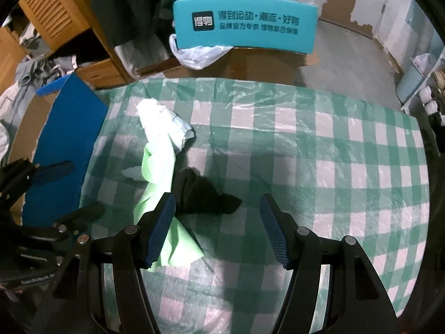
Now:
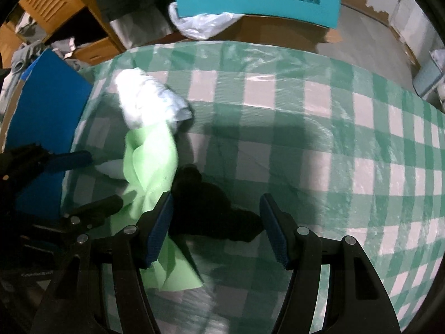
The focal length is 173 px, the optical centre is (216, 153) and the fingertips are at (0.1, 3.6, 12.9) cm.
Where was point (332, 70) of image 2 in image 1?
[298, 96]
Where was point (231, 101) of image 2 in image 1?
[222, 124]
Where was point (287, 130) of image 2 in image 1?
[262, 144]
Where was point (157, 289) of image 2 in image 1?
[163, 267]
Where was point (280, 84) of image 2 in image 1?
[257, 110]
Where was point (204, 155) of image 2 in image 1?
[204, 163]
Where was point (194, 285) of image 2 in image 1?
[195, 258]
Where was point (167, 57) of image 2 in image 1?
[174, 90]
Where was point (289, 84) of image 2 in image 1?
[264, 110]
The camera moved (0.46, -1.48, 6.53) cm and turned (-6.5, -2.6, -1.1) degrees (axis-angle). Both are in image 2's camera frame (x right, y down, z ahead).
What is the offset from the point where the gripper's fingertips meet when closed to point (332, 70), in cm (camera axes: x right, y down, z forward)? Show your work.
Match in image 1: (298, 96)
Lens distortion: too large to triangulate
Depth ≈ 13.7 cm
Right of the camera ≈ 12.4 cm
Down from the camera ≈ -8.8 cm
Offset = (right, down, depth) - fingertips = (12.4, -8.8, 13.7) - (0.1, 3.6, 12.9) = (12.3, -12.4, 0.8) cm
Between the fingers? no
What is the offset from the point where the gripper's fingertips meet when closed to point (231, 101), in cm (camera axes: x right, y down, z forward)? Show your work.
Match in image 1: (222, 124)
Lens distortion: small
Without the rotation = (222, 124) rotated by (6.5, 2.6, 1.1) degrees = (231, 103)
Shift in y = 103 - 101 = 2 px, too small to triangulate
Depth ≈ 16.0 cm
Right of the camera ≈ 1.4 cm
Down from the camera ≈ -5.0 cm
Offset = (right, down, depth) - fingertips = (1.4, -5.0, 16.0) - (0.1, 3.6, 12.9) = (1.3, -8.6, 3.1) cm
Between the fingers? no
